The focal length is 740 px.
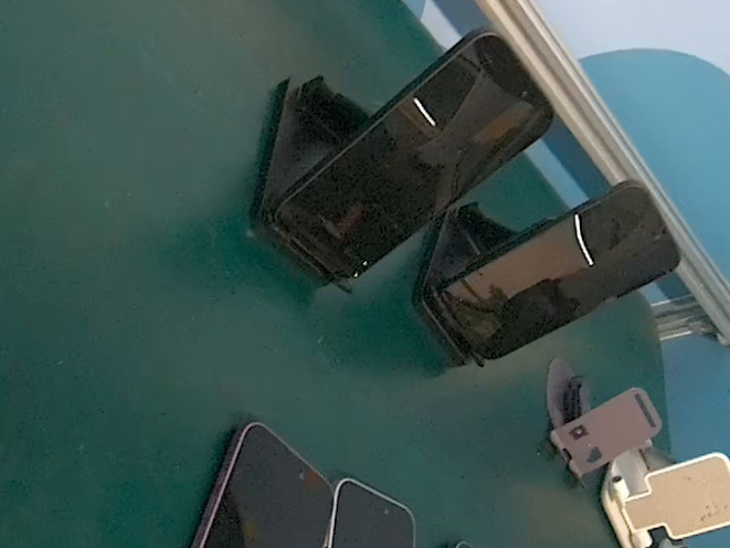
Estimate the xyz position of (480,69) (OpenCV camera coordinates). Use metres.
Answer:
(0.053, -0.090, 0.349)

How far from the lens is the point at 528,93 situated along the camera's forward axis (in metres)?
0.364

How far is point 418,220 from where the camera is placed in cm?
40.9

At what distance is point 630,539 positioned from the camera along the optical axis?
0.667 meters

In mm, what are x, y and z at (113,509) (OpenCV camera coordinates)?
(-102, 88, 296)

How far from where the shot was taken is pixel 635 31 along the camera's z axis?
633 mm

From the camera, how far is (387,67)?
1.802ft

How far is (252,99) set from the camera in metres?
0.420

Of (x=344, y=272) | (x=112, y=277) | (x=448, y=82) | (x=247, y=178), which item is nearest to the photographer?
(x=112, y=277)

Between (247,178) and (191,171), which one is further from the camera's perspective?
(247,178)

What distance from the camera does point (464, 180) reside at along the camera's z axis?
39.4cm

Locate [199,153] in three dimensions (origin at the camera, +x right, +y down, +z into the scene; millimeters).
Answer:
(-88, -59, 376)

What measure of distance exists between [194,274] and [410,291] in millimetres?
183

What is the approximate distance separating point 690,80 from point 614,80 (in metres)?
0.063

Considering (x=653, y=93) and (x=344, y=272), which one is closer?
(x=344, y=272)

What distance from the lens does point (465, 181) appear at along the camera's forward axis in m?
0.394

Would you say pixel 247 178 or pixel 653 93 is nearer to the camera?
pixel 247 178

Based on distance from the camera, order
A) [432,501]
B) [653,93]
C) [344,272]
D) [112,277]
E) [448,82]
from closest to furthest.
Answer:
[112,277] < [448,82] < [344,272] < [432,501] < [653,93]

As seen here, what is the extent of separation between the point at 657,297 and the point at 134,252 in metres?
0.699

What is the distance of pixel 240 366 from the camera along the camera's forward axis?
0.366 meters

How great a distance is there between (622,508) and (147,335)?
1.585 ft

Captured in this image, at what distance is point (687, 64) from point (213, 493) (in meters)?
0.539

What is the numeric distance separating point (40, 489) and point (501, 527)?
0.336 m
